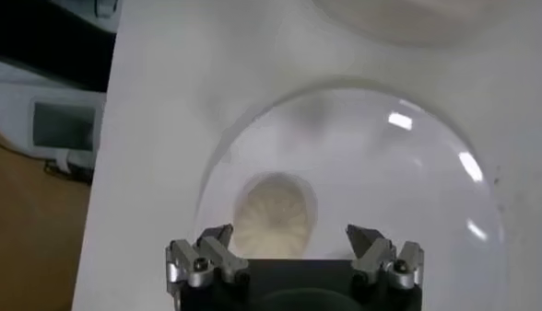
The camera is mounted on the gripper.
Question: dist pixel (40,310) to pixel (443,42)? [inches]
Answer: 56.0

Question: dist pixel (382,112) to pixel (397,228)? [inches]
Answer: 4.9

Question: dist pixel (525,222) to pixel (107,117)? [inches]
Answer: 18.5

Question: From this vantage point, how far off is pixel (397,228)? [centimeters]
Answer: 31.7

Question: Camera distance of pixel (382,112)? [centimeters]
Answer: 31.5

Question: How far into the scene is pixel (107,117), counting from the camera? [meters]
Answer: 0.330

